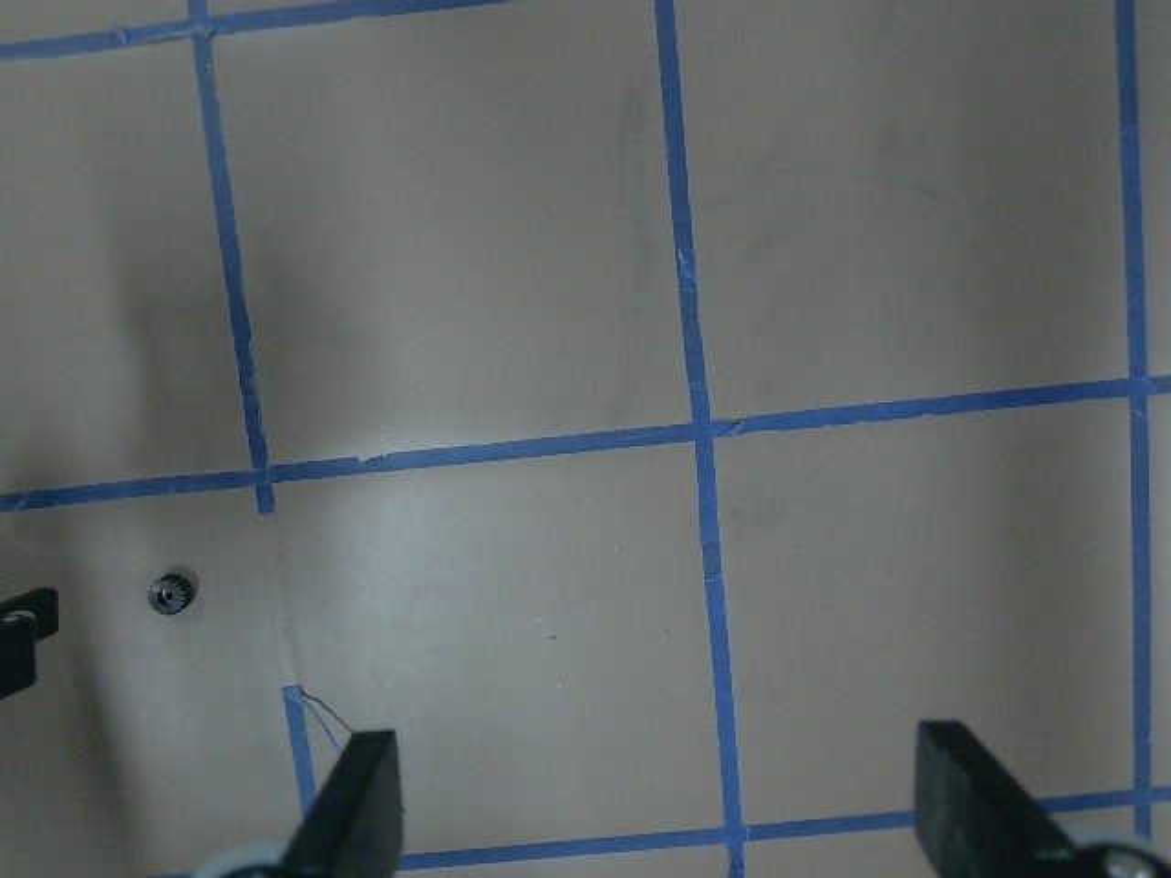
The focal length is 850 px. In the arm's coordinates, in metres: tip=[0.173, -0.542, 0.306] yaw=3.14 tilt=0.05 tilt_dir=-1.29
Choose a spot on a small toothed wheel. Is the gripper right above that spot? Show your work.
Small toothed wheel: pixel (172, 593)
Going straight down, the gripper lands at: (621, 507)
Gap right in the picture ≈ -0.253 m
Gap up in the picture ≈ -0.043 m
Picture right, in the arm's axes = (cos(yaw), sin(yaw)) = (cos(3.14), sin(3.14)) = (-1.000, 0.002)
Picture up, in the arm's axes = (-sin(yaw), cos(yaw)) = (-0.002, -1.000)
Move = gap right × picture right + gap up × picture up = -0.253 × (-1.000, 0.002) + (-0.043) × (-0.002, -1.000) = (0.253, 0.042) m
Target = tip + move = (0.173, -0.542) + (0.253, 0.042) = (0.426, -0.500) m
Length of the move = √(0.253² + 0.042²) = 0.256 m
Lined up (within 0.02 m)? 0.256 ≥ 0.02, so no
